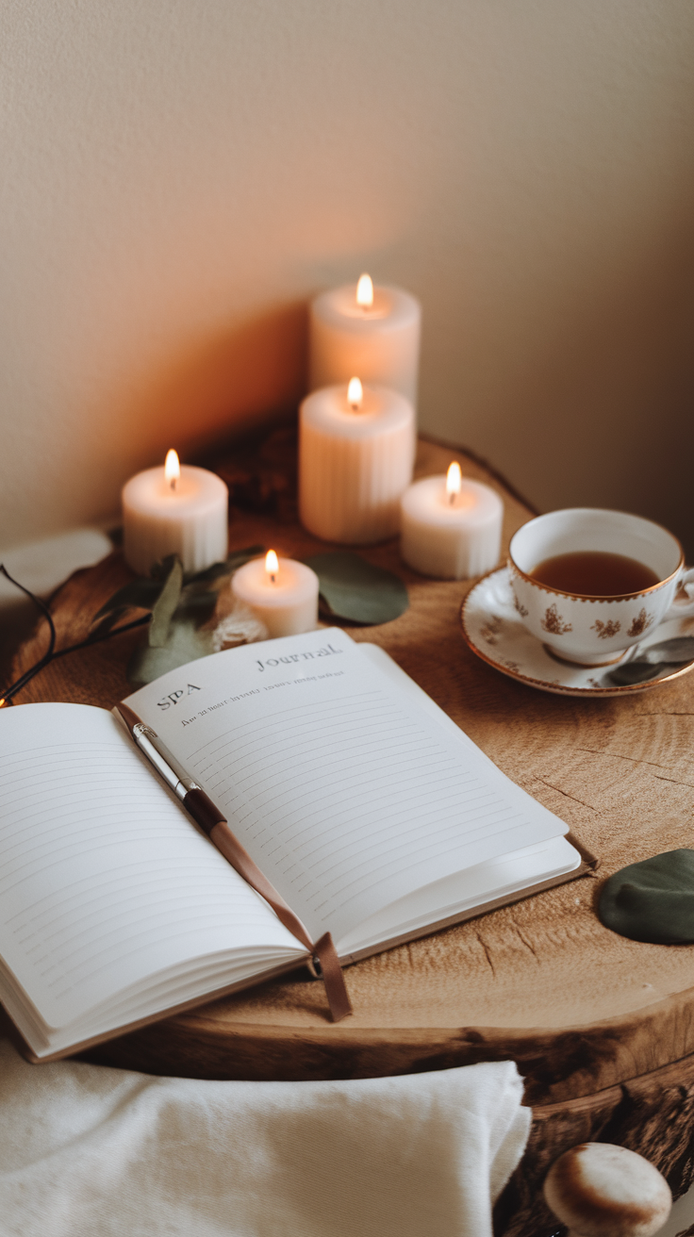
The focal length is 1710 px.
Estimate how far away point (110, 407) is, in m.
1.017
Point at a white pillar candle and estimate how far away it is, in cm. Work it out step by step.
Location: (354, 462)
Edges: (347, 543), (357, 380)
Size in pixels = √((357 - 347)² + (543 - 380)²) = 163 px
Physical size ≈ 9.7 cm
Distance from the camera = focal length · physical size / size in pixels = 1710 · 9.7 / 163 = 101.8 cm
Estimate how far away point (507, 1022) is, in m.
0.742
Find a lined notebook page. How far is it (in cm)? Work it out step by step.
Location: (337, 773)
Edges: (158, 681), (496, 855)
Size in pixels = √((496 - 158)² + (855 - 681)²) = 380 px
Physical size ≈ 18.2 cm
Distance from the camera = focal length · physical size / size in pixels = 1710 · 18.2 / 380 = 81.9 cm
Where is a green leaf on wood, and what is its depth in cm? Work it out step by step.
Location: (357, 587)
Edges: (305, 560), (404, 611)
Size in pixels = √((404 - 305)² + (611 - 560)²) = 111 px
Physical size ≈ 6.3 cm
Distance from the camera = focal length · physical size / size in pixels = 1710 · 6.3 / 111 = 97.1 cm
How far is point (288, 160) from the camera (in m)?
1.008
